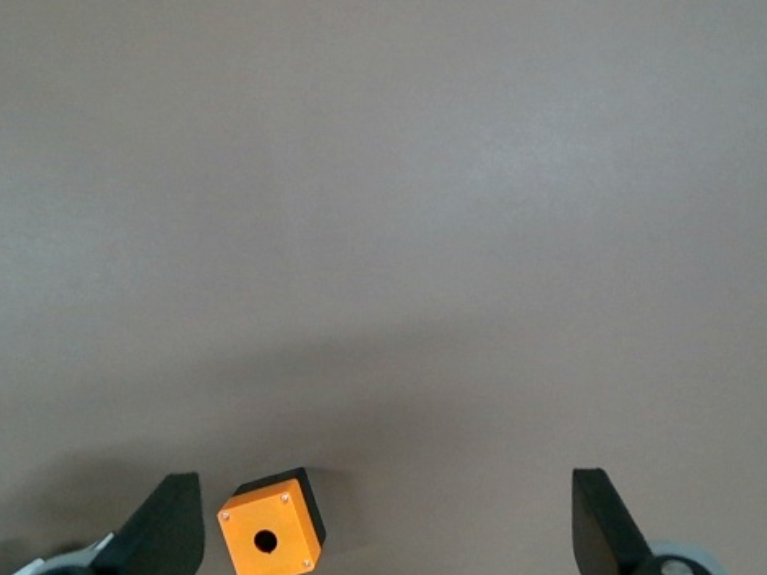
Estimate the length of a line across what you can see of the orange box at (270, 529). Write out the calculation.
Actual size ≈ 8.6 cm
Edges: (226, 545), (317, 514)
Apparent size = √((317 - 226)² + (545 - 514)²) = 96 px
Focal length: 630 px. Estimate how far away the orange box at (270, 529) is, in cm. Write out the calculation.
Distance = focal length × actual size / apparent size = 630 × 8.6 / 96 = 56.4 cm
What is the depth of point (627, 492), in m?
0.626
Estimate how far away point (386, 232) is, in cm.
62.4
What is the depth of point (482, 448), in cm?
63.0
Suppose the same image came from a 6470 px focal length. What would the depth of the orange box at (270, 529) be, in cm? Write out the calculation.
Distance = focal length × actual size / apparent size = 6470 × 8.6 / 96 = 579.6 cm
